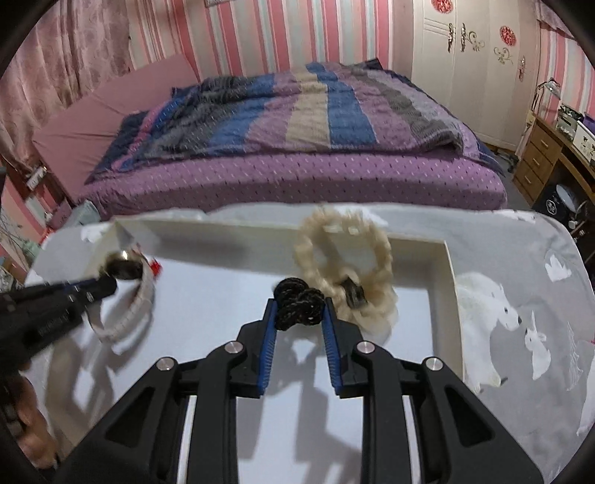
<question>distance camera the spot at pixel 209,65
In cm, please. Just the number.</question>
<answer>186.9</answer>
<question>distance from camera to the spot at pixel 376,294 in cm? Just the number.</question>
<answer>15.0</answer>
<question>Which one is deeper in the image, the spot at pixel 246,311 or the spot at pixel 402,173?</question>
<answer>spot at pixel 402,173</answer>
<question>Please tell me the depth of the spot at pixel 466,214 as seen from the camera. In cm, please. Just the number.</question>
<answer>20.8</answer>
<question>Say how far the spot at pixel 218,300 is from the spot at pixel 466,214. In cm, please. Just the number.</question>
<answer>27.1</answer>
<question>camera distance: the spot at pixel 218,300 less than the spot at pixel 467,107?</question>
<answer>yes</answer>
